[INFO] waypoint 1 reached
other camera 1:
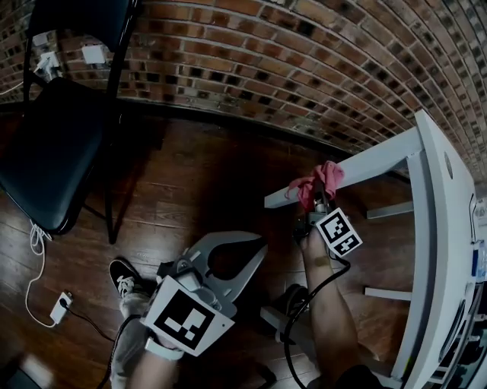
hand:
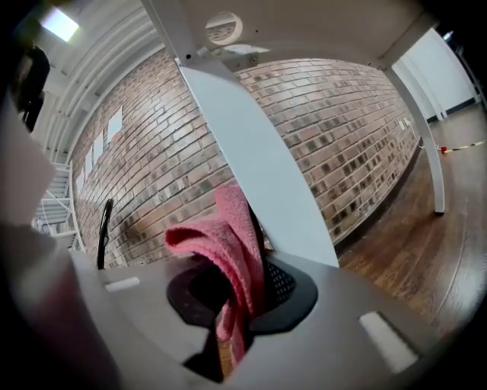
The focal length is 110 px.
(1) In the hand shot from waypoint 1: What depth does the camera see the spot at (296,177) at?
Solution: 102 mm
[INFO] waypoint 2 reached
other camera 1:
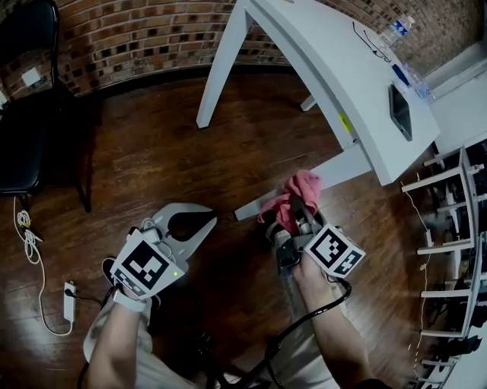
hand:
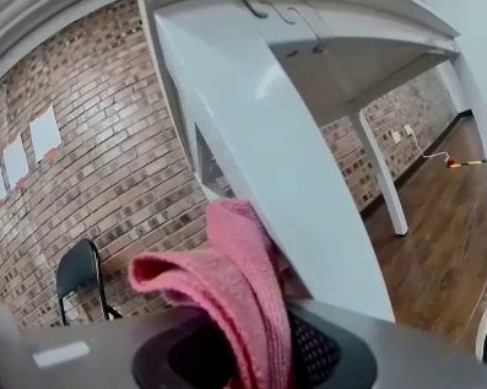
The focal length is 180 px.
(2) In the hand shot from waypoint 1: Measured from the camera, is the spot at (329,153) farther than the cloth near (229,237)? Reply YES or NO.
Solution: YES
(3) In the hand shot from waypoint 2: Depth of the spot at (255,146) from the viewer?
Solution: 98 mm
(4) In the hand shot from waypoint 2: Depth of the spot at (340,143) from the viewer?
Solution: 1130 mm
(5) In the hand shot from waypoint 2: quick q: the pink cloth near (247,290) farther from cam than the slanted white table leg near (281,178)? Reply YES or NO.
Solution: NO
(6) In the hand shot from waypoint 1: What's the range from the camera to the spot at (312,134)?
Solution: 471 mm
